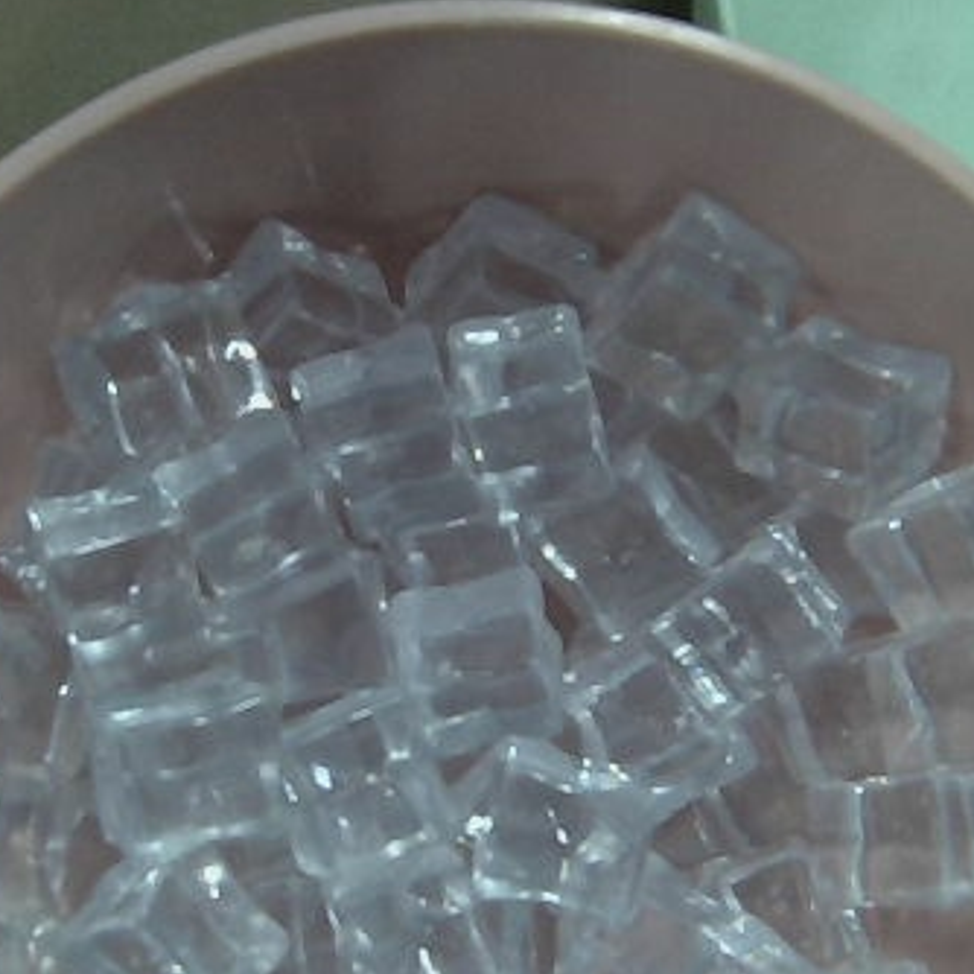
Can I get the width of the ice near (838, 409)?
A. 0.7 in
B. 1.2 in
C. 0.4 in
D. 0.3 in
B.
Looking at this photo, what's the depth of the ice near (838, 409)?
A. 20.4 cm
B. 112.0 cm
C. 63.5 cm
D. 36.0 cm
A.
